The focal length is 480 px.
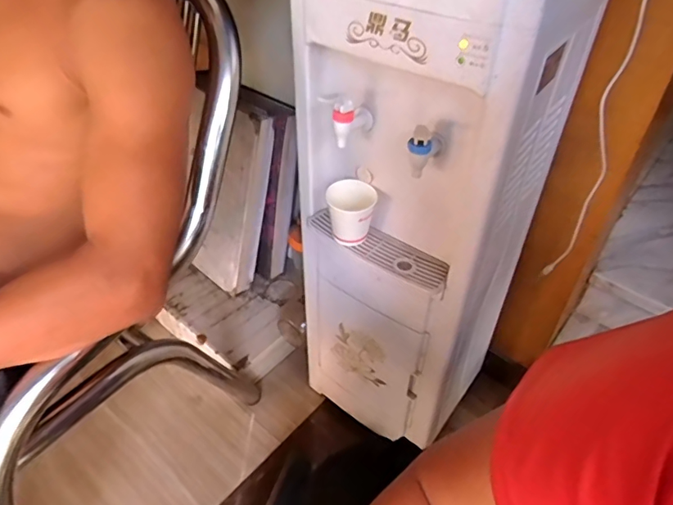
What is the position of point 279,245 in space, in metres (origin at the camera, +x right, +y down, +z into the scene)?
(-0.135, -0.017, 1.167)

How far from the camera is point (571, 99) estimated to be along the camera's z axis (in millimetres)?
623

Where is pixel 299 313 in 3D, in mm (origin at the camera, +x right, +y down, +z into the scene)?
(-76, 126, 1007)

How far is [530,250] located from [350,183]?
1.397 feet

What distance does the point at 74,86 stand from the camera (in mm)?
500

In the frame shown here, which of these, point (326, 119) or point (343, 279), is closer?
point (326, 119)

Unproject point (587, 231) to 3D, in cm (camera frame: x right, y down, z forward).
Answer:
(42.7, -3.6, 80.1)

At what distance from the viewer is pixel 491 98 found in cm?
45.0

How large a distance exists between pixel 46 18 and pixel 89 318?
305mm

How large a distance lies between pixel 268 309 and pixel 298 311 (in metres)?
0.13

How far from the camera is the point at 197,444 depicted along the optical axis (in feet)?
3.25

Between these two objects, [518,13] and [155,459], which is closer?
[518,13]

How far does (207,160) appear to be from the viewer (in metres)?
0.58

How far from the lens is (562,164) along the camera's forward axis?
2.441 feet

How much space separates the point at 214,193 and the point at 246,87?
21.13 inches

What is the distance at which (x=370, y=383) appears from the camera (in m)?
0.86

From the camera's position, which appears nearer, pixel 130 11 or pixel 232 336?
pixel 130 11

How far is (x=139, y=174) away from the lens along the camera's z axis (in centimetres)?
47.2

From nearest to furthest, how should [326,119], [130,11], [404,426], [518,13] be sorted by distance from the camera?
[518,13], [130,11], [326,119], [404,426]

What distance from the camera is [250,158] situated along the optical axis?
0.98 meters

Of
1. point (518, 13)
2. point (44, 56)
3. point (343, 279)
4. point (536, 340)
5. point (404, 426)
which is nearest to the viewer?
point (518, 13)

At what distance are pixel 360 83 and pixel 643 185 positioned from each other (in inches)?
45.51

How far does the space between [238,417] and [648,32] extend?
38.20 inches
